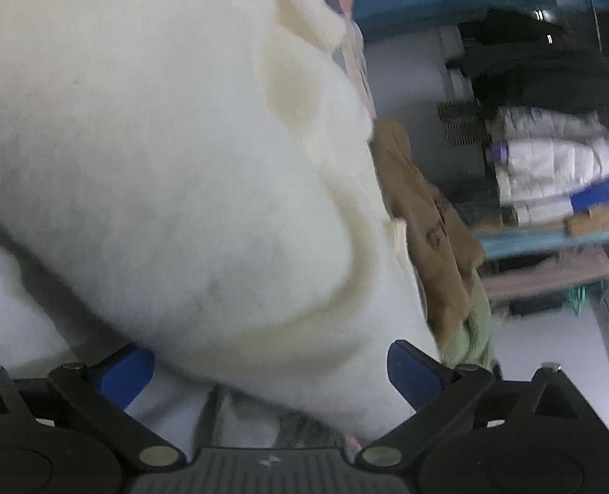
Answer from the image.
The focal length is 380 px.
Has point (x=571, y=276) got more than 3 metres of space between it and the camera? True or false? false
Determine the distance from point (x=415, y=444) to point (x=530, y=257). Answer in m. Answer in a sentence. It's about 2.21 metres.
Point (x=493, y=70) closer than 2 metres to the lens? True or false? true
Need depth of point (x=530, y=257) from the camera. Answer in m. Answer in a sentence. That's 1.87 metres.
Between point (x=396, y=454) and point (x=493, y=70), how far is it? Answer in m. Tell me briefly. Estimated: 1.58 metres.
